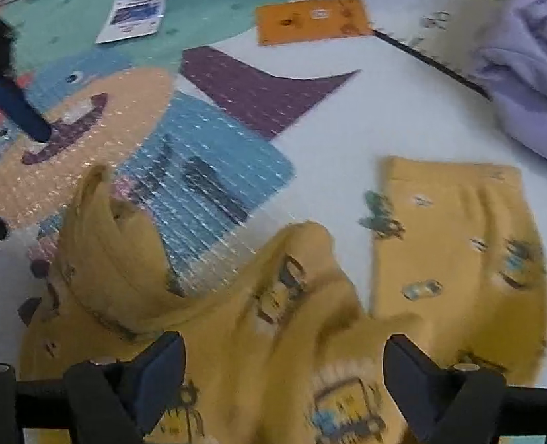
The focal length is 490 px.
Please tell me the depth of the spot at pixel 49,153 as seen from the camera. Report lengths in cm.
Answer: 32.3 cm from the camera.
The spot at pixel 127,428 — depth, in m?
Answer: It's roughly 0.070 m from the lens.
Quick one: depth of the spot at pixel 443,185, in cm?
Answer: It's 26.1 cm away.
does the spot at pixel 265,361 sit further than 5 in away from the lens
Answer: yes
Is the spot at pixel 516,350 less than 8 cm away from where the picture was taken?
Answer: no
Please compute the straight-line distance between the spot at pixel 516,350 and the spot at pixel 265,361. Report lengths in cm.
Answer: About 10.9 cm, straight-line.
